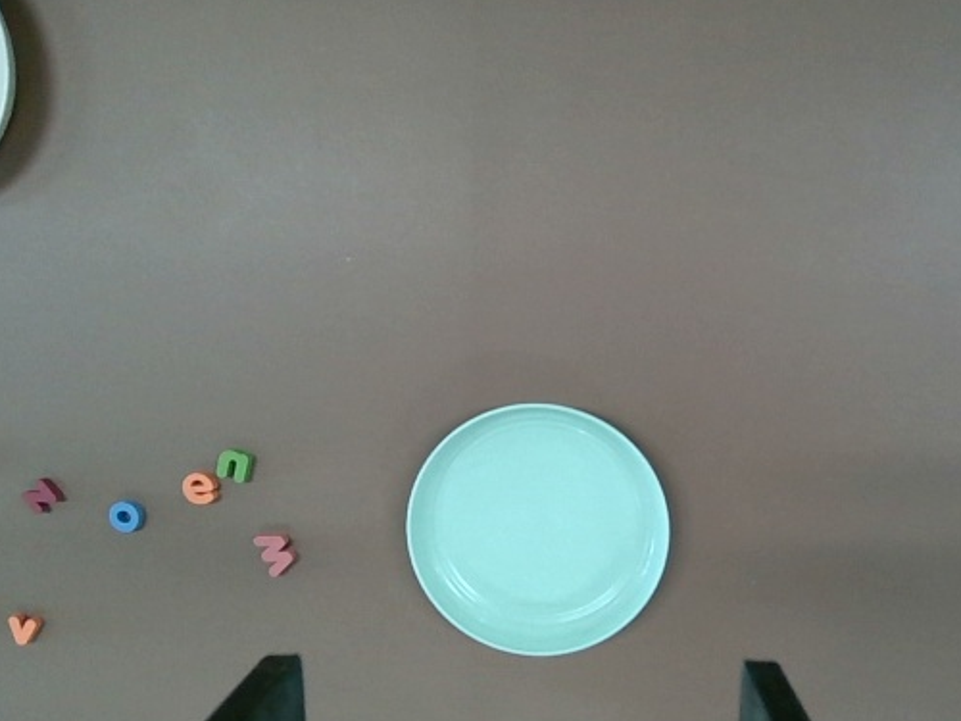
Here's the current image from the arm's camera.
Question: How far is it from the fingertips to the round pale mint-green plate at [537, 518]?
A. 41.7 cm
B. 21.4 cm
Answer: A.

